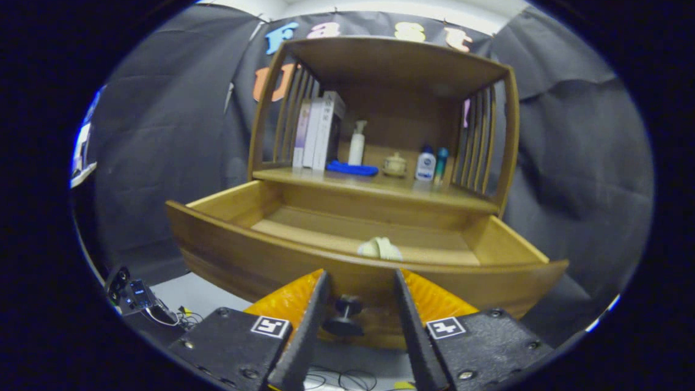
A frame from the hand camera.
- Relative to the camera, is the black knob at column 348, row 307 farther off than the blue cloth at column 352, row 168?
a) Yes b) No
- b
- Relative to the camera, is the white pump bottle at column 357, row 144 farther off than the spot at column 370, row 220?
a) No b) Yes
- b
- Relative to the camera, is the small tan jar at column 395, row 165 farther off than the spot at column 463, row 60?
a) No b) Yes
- b
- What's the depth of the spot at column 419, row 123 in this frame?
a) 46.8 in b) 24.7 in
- b
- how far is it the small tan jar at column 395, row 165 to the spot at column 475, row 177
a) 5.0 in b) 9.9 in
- b
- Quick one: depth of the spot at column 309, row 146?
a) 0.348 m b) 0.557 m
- b
